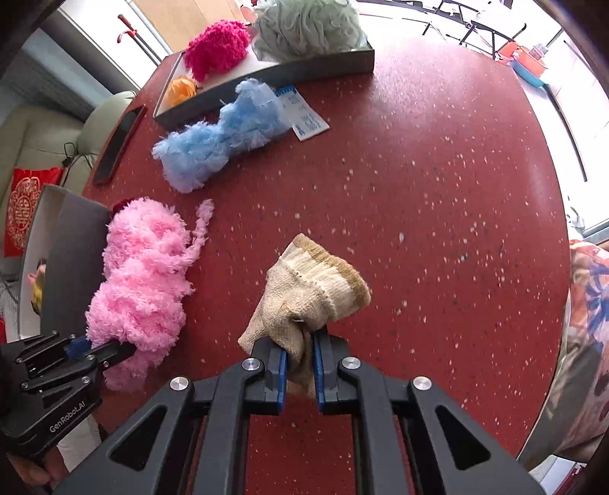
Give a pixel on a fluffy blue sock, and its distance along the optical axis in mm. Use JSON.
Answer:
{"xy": [220, 137], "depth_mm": 179}

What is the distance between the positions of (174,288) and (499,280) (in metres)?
0.259

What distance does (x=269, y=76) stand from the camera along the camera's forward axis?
7.86 inches

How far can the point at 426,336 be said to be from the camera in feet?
0.468

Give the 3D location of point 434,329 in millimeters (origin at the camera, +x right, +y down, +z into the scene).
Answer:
(98, 50, 142)

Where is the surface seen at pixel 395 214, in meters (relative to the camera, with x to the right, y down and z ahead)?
(0.073, -0.034, 0.164)

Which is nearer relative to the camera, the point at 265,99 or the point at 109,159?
the point at 265,99

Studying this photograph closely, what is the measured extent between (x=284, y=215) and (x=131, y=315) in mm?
138

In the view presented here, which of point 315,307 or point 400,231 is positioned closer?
point 315,307

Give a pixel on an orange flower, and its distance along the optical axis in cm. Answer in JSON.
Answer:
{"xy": [180, 89], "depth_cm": 21.2}

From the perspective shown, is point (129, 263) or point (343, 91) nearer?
point (129, 263)

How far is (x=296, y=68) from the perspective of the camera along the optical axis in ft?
0.632

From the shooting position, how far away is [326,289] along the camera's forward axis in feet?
0.307

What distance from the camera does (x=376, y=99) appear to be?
18.8cm

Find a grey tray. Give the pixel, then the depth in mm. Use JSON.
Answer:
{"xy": [274, 72], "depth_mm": 195}

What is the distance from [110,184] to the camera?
25.7 centimetres

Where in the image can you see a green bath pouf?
(308, 30)

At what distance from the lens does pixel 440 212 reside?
15.7 centimetres

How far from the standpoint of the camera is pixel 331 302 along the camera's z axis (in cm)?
9.3

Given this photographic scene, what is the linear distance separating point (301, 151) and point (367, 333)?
158 millimetres

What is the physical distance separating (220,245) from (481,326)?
0.222 m

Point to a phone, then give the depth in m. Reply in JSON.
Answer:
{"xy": [120, 142], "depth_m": 0.267}

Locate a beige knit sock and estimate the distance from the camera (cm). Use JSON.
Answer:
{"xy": [312, 289], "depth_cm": 9.5}
